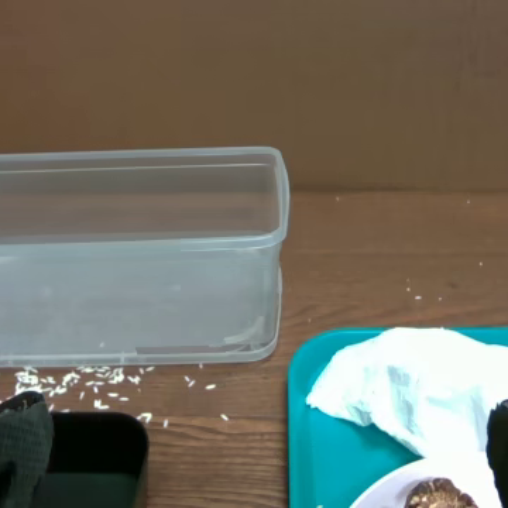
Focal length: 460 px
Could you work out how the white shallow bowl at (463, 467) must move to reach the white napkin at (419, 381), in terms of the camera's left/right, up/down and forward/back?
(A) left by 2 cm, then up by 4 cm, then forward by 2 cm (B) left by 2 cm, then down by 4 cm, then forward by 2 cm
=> A
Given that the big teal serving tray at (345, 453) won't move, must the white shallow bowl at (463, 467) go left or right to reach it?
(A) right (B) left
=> B
